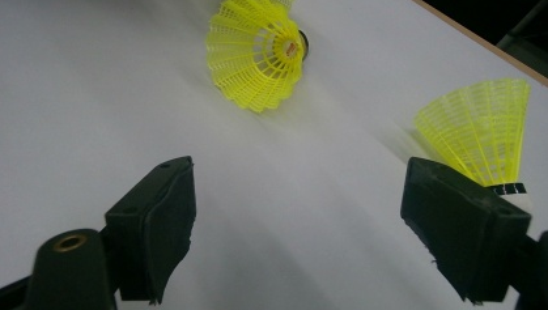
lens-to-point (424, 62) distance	28 cm
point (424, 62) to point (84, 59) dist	29 cm
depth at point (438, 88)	26 cm
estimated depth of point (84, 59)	17 cm
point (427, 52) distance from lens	30 cm
